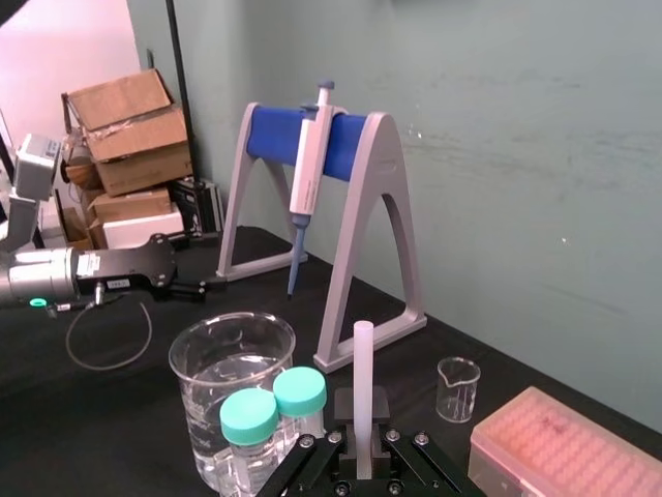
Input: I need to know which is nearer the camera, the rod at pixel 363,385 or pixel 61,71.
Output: It looks like the rod at pixel 363,385 is nearer.
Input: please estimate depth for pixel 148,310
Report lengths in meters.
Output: Around 0.588 m.
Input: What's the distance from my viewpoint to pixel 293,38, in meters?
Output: 1.075 m or so.
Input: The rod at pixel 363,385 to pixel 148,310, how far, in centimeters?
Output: roughly 52.2 cm
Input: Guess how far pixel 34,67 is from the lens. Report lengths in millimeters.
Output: 2055 mm from the camera.
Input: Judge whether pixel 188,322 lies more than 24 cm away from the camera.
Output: yes
